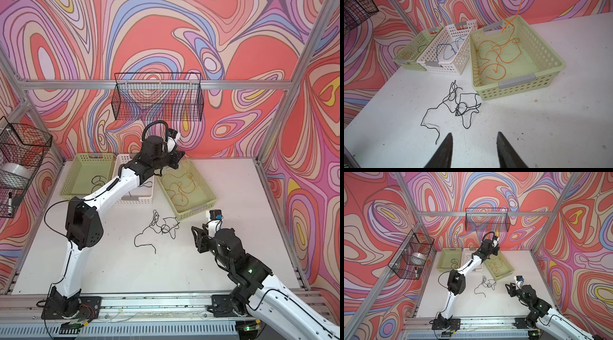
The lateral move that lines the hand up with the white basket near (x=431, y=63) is 6.4 in left.
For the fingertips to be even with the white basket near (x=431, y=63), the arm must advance 12.3 in.
